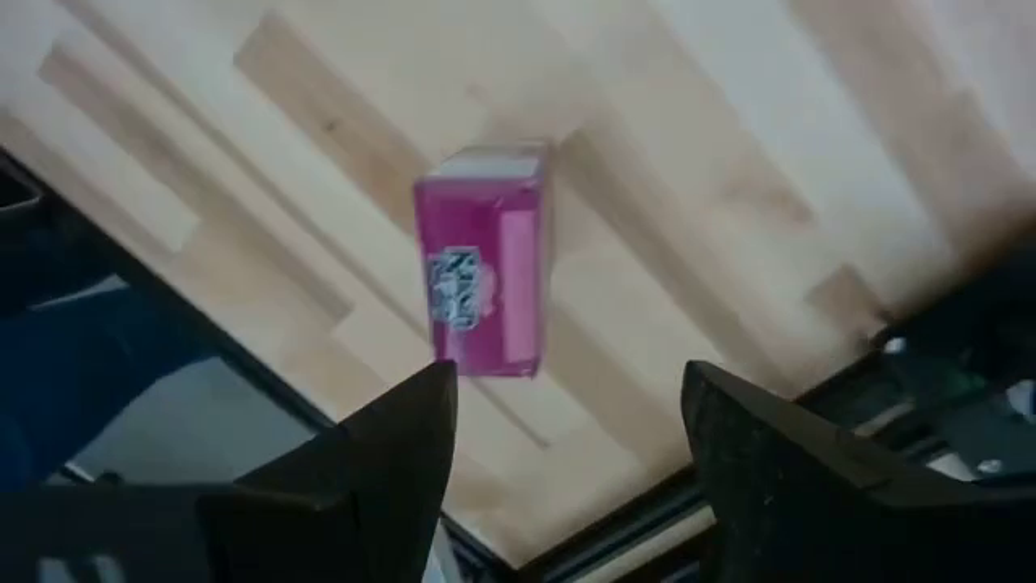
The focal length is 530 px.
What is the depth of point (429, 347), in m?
0.347
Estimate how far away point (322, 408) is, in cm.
37.6
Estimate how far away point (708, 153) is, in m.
0.281
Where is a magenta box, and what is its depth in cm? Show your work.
Location: (479, 195)
Edge pixels: (424, 258), (545, 260)
Apparent size = √((545 - 424)² + (260 - 258)²) = 121 px
Real size ≈ 4.3 cm
Depth = focal length × real size / apparent size = 530 × 4.3 / 121 = 18.8 cm
